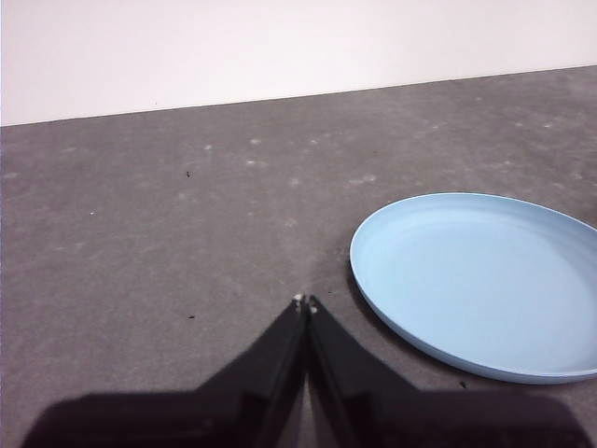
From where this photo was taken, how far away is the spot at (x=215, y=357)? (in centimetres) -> It's 26.9 centimetres away.
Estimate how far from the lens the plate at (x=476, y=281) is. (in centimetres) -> The camera is 31.9 centimetres from the plate at (x=476, y=281).
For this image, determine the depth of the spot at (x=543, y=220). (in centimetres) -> About 36.2 centimetres from the camera.
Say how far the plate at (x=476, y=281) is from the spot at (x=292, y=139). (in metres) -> It's about 0.351 metres.
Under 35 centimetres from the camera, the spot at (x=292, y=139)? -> Nope.
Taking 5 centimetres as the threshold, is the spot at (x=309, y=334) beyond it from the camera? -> Yep.
